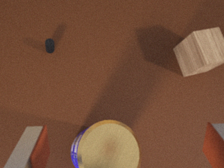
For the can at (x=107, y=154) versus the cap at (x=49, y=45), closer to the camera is the can.
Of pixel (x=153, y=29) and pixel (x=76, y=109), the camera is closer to pixel (x=76, y=109).
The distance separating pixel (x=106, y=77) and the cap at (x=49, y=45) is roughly 4.2 inches.
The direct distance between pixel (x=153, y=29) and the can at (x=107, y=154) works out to 11.0 inches.
